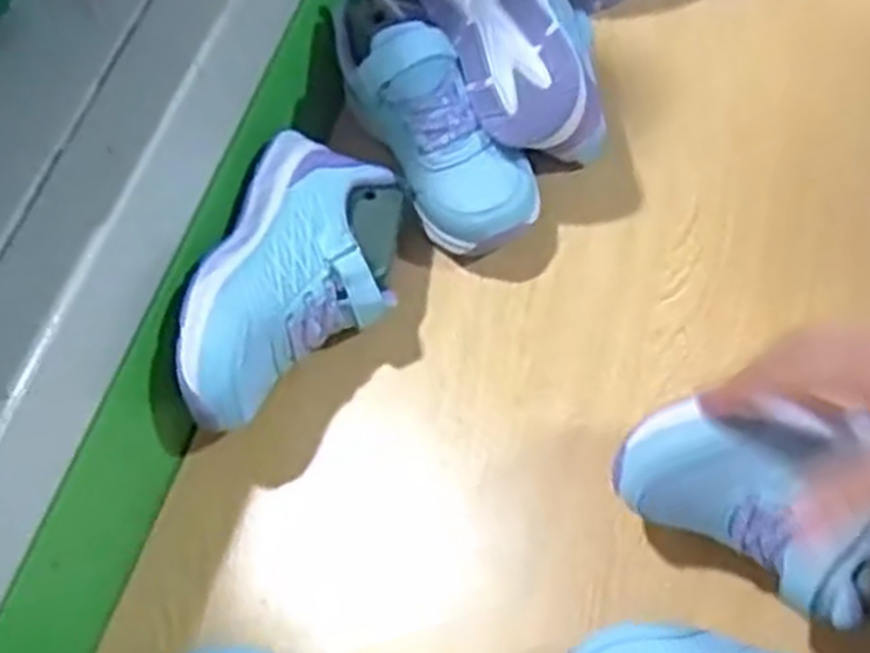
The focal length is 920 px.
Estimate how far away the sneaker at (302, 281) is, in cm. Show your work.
Opposite edges: (364, 161), (211, 431)
Physical size across the view ≈ 17.5 cm
Size in pixels = √((364 − 211)² + (431 − 161)²) = 310 px
Distance = focal length × physical size / size in pixels = 920 × 17.5 / 310 = 51.9 cm
